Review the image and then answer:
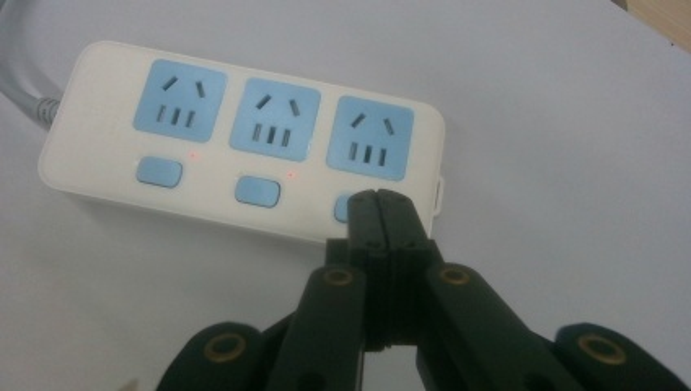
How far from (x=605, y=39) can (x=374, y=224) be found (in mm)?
204

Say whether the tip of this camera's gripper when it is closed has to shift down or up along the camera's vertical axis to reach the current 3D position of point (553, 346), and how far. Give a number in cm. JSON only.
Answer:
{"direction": "down", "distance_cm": 1.8}

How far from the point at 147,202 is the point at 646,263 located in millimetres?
238

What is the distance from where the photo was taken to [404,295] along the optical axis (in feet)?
0.268

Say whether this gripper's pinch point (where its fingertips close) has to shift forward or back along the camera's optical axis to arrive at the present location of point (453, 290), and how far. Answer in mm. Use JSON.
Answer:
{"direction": "back", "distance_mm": 44}

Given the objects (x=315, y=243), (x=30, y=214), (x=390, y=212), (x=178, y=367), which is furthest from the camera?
(x=30, y=214)

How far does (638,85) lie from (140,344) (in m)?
0.291

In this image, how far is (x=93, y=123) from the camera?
149 millimetres

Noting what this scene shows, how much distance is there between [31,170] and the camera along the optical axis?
0.173 m

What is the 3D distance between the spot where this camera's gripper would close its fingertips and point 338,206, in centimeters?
3.6

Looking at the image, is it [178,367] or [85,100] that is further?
[85,100]

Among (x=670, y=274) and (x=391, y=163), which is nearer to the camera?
(x=391, y=163)

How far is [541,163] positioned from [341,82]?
115 millimetres

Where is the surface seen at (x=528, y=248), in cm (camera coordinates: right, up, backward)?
(9.2, -2.7, -17.7)

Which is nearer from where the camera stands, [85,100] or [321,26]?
[85,100]

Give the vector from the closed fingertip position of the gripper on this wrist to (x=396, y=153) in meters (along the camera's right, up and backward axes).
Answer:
(0.014, 0.024, -0.040)

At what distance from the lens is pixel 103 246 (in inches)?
6.60

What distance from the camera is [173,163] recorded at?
0.147 m

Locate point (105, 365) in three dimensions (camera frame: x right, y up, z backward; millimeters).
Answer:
(-108, -77, -158)

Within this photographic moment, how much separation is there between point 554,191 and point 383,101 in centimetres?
10.4

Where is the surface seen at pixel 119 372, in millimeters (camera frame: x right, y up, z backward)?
(-101, -79, -158)

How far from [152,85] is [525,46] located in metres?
0.195

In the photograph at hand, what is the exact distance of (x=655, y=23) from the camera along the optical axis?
20.7 centimetres

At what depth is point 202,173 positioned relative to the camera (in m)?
0.147

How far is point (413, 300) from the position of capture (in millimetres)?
82

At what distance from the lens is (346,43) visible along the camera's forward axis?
0.637 feet

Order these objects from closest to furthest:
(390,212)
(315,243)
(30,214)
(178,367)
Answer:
(178,367) → (390,212) → (315,243) → (30,214)
